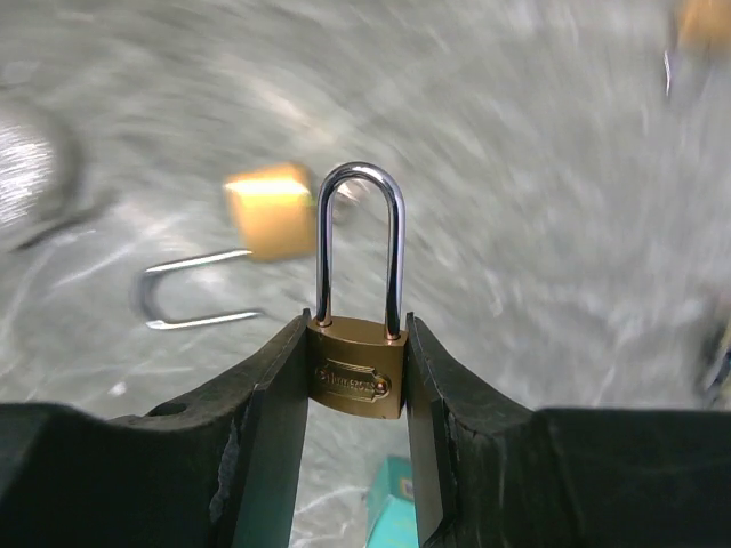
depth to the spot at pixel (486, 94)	287 millimeters
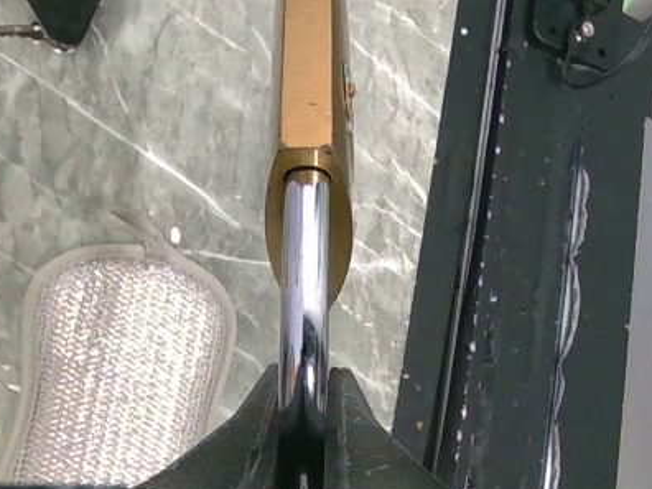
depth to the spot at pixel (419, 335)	361 millimeters
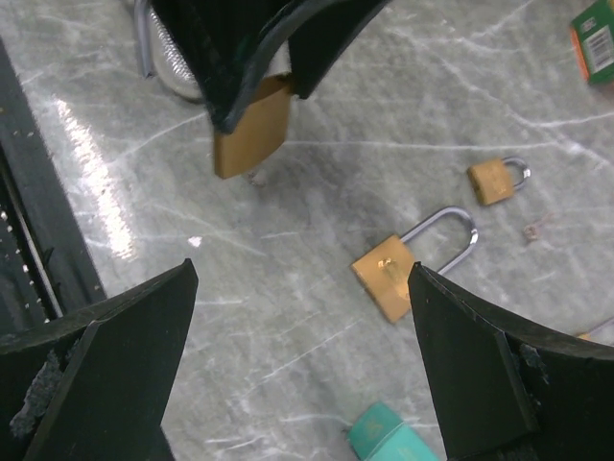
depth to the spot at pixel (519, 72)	365 millimeters
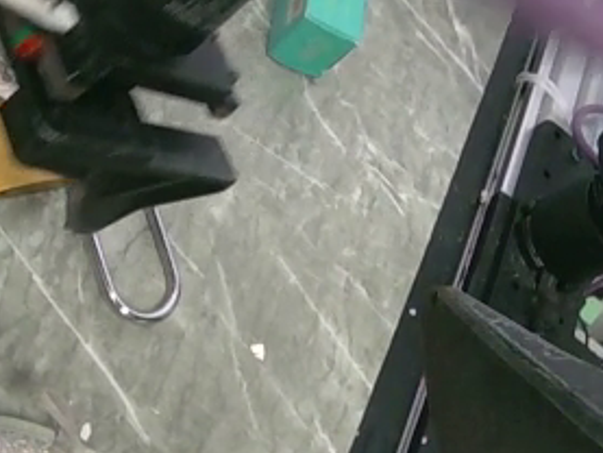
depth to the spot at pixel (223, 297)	465 millimeters
